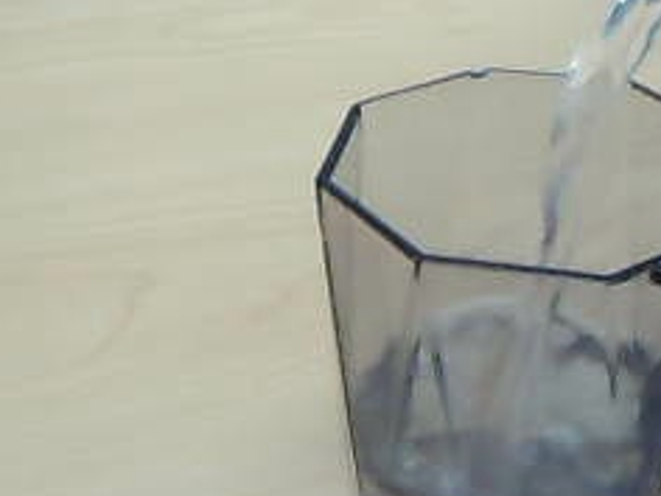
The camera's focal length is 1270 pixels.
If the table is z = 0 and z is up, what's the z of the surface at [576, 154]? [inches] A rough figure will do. 3 inches
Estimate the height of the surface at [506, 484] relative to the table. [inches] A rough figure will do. 2 inches
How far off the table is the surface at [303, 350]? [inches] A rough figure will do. 0 inches
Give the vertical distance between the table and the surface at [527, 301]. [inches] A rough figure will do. 4 inches
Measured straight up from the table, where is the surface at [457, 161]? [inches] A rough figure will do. 3 inches
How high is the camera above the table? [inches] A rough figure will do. 9 inches
